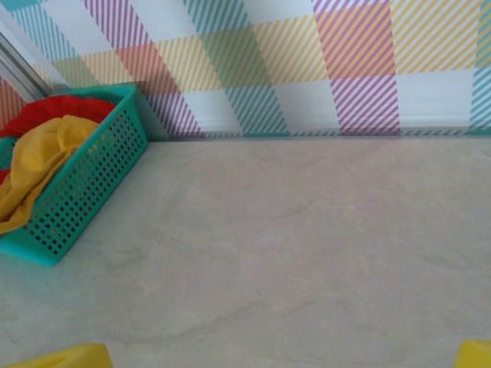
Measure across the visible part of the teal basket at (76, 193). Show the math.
Actual span ≈ 33.0 cm
Edge pixels: (32, 261), (120, 85)
Span in the image = √((120 − 32)² + (261 − 85)²) = 197 px
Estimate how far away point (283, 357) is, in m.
0.359
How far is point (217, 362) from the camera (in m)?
0.376
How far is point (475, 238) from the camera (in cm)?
37.1
